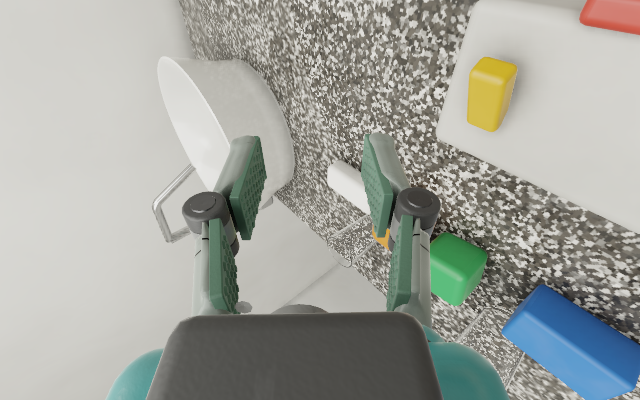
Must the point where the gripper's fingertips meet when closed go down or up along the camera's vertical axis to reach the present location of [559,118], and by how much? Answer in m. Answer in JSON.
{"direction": "up", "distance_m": 0.034}

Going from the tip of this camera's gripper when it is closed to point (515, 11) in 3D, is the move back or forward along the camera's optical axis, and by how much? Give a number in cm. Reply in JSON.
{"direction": "forward", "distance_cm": 2.9}

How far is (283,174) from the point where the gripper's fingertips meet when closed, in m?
0.479

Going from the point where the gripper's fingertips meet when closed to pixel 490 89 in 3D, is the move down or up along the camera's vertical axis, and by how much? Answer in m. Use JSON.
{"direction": "up", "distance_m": 0.050}

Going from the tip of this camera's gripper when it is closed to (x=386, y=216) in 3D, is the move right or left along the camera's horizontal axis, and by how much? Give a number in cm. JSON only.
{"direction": "right", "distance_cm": 2.9}

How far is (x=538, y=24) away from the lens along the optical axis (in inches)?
6.25

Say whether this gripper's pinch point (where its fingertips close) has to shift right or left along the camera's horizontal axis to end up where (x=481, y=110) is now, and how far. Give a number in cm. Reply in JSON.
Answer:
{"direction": "right", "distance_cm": 10.6}

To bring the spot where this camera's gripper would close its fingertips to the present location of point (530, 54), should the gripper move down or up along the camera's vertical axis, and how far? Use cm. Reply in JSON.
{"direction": "up", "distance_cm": 7.0}

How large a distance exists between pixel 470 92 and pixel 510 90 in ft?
0.069

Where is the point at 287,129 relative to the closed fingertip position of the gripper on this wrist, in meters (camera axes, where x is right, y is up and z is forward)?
(-0.059, 0.123, 0.430)

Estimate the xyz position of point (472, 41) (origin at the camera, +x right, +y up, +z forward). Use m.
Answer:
(0.097, 0.101, 0.187)

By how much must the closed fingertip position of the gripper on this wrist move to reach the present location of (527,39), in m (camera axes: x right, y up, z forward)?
(0.120, 0.077, 0.029)

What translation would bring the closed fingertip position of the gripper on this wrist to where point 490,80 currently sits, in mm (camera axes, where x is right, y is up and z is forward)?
(98, 54, 28)

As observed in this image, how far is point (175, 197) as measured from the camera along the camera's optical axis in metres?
0.949

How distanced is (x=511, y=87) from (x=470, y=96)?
0.072ft

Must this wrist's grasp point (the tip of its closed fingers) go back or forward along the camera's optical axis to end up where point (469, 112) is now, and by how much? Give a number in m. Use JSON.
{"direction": "forward", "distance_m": 0.062}

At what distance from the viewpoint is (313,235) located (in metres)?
1.670

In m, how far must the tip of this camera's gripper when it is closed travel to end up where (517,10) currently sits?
0.149

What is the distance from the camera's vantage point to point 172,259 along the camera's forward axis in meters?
1.079

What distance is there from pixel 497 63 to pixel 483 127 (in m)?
0.046
